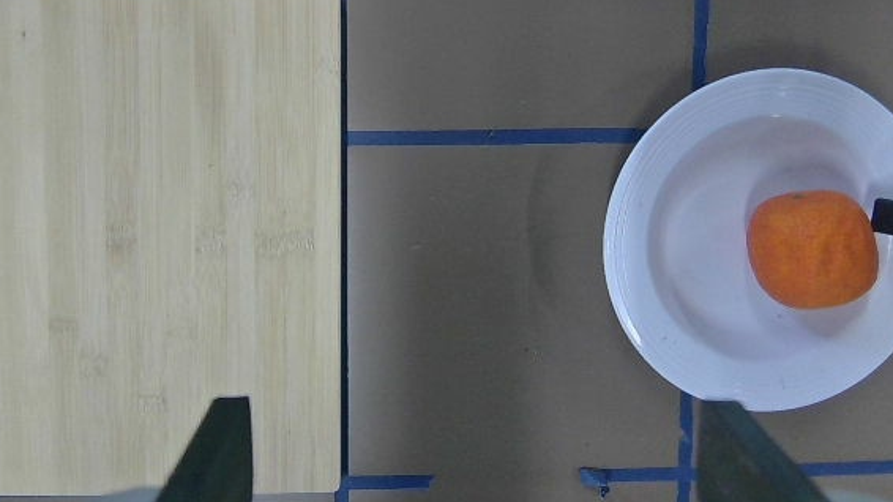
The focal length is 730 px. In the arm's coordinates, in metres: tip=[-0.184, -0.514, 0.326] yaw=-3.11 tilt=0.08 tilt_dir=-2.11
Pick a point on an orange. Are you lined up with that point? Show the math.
Orange: pixel (811, 245)
Where the gripper would land: (410, 227)
Gap right in the image ≈ 0.235 m
Gap up in the image ≈ -0.006 m
Image right, in the arm's axes = (cos(yaw), sin(yaw)) = (cos(-3.11), sin(-3.11)) = (-1.000, -0.032)
Image up, in the arm's axes = (-sin(yaw), cos(yaw)) = (0.032, -1.000)
Move = gap right * image right + gap up * image up = 0.235 * (-1.000, -0.032) + (-0.006) * (0.032, -1.000) = (-0.235, -0.002) m
Goal = tip + move = (-0.184, -0.514) + (-0.235, -0.002) = (-0.419, -0.516) m
Length of the move = sqrt((-0.235)^2 + (-0.002)^2) = 0.235 m
Lined up (within 0.02 m)? 0.235 >= 0.02, so no
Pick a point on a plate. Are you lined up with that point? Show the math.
Plate: pixel (759, 134)
Where the gripper would land: (410, 227)
Gap right in the image ≈ 0.226 m
Gap up in the image ≈ 0.059 m
Image right, in the arm's axes = (cos(yaw), sin(yaw)) = (cos(-3.11), sin(-3.11)) = (-1.000, -0.032)
Image up, in the arm's axes = (-sin(yaw), cos(yaw)) = (0.032, -1.000)
Move = gap right * image right + gap up * image up = 0.226 * (-1.000, -0.032) + 0.059 * (0.032, -1.000) = (-0.224, -0.066) m
Goal = tip + move = (-0.184, -0.514) + (-0.224, -0.066) = (-0.408, -0.580) m
Length of the move = sqrt((-0.224)^2 + (-0.066)^2) = 0.234 m
Lined up (within 0.02 m)? 0.234 >= 0.02, so no
